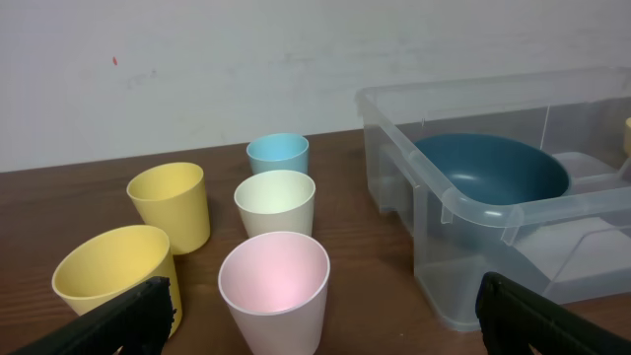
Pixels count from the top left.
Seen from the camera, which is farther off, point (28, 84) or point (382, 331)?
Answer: Point (28, 84).
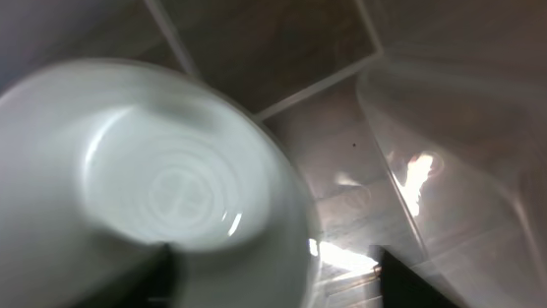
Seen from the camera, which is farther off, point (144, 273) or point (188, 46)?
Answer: Point (188, 46).
